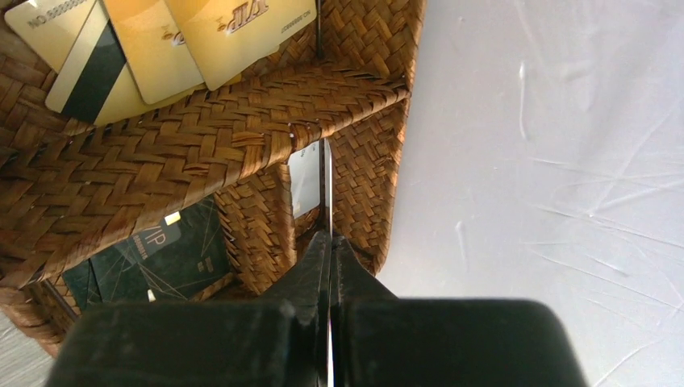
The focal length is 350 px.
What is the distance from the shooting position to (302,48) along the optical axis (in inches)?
8.70

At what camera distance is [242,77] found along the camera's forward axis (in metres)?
0.197

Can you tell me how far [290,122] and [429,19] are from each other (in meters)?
0.099

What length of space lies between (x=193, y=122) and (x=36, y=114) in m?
0.059

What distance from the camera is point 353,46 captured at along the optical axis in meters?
0.212

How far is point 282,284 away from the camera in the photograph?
0.290 ft

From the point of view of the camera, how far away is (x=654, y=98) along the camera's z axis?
137 millimetres

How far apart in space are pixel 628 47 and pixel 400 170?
14.0cm

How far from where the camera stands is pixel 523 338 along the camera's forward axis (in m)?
0.032

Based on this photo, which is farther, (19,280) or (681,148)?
(681,148)

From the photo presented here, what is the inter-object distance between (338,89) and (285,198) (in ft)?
0.240

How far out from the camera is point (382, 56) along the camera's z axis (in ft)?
0.653

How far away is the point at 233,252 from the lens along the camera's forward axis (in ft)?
0.808

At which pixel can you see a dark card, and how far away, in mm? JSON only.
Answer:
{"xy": [153, 258], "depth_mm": 205}

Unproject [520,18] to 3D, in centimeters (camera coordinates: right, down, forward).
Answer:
(8.3, -8.1, 15.6)

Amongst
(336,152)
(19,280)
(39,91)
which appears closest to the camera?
(19,280)

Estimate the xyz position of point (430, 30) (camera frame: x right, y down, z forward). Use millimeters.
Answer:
(50, -91, 188)

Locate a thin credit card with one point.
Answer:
(329,190)

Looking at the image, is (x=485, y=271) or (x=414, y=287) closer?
(x=485, y=271)
